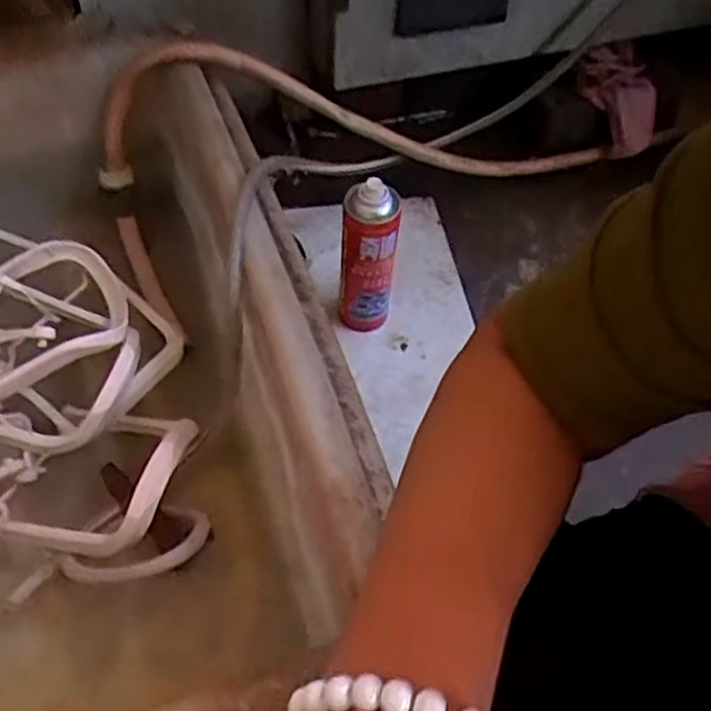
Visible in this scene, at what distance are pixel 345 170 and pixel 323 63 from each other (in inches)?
24.34

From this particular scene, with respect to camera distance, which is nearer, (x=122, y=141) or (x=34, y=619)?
(x=34, y=619)

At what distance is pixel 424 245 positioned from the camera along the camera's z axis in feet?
3.93

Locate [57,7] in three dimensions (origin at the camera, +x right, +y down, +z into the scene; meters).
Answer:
(-0.387, -0.451, 0.958)

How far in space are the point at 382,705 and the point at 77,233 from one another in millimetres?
941

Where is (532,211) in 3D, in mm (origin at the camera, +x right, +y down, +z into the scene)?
(312, -254, 1303)

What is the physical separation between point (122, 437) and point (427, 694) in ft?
2.24

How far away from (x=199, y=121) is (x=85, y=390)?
35.6 centimetres

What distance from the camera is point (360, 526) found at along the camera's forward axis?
0.56 meters

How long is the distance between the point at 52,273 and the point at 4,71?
0.26 meters

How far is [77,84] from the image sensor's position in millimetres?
953

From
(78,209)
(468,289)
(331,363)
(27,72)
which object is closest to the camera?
(331,363)

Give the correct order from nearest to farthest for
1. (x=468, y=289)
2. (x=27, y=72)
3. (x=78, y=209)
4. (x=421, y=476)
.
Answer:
(x=421, y=476), (x=27, y=72), (x=78, y=209), (x=468, y=289)

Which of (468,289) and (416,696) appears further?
(468,289)

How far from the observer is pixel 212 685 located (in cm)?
70.5

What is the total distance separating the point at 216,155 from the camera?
90.8cm

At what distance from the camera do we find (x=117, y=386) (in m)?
0.84

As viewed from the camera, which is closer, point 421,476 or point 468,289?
point 421,476

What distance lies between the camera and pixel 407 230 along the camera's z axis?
119.1 centimetres

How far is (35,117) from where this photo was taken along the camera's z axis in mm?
950

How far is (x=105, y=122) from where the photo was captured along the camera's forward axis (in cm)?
100.4

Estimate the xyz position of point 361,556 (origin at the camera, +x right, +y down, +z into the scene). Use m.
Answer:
(0.005, 0.151, 0.557)

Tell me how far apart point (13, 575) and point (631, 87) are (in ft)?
3.60
